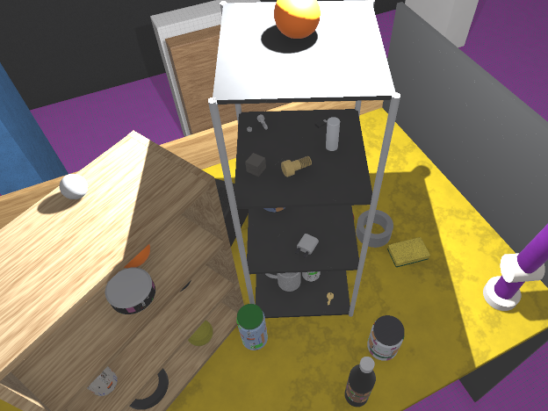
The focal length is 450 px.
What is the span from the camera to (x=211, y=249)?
934 mm

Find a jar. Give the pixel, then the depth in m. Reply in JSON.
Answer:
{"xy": [385, 337], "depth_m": 1.074}

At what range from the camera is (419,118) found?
1559mm

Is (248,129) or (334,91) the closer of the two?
(334,91)

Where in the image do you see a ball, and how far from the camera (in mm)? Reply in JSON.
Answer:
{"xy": [73, 186], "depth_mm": 759}

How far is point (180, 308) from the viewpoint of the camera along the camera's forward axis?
1059 millimetres

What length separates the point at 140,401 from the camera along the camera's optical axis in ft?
3.579

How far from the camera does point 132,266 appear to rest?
2.910ft

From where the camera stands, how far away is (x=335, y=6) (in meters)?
0.805

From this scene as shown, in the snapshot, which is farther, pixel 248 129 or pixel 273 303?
pixel 273 303

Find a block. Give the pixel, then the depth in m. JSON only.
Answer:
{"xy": [255, 164], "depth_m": 0.878}

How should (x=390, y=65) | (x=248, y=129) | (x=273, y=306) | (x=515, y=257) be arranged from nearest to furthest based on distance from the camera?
(x=248, y=129), (x=515, y=257), (x=273, y=306), (x=390, y=65)

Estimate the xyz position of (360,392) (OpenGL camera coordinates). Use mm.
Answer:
(195, -422, -993)

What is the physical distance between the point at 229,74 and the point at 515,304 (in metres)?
1.004

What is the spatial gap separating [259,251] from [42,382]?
502 mm

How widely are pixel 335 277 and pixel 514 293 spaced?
0.488 meters

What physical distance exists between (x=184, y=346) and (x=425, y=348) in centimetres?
63.7

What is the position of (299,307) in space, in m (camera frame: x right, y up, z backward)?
(0.070, -0.286, -1.252)

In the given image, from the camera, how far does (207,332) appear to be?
1159 mm

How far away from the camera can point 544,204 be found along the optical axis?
45.75 inches
